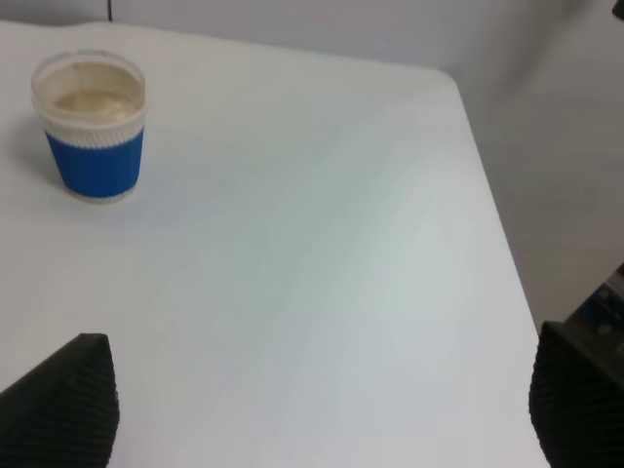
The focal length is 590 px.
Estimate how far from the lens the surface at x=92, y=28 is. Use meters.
About 0.530 m from the camera.
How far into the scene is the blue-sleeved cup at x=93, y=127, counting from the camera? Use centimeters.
It's roughly 32.5 cm from the lens.
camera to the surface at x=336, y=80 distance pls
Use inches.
Maybe 21.8 in.
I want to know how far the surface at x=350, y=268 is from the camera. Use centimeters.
The camera is 39.0 cm from the surface at x=350, y=268.
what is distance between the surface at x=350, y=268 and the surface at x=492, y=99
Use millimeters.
It comes to 378 mm.
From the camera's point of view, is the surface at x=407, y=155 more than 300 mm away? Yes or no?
Yes
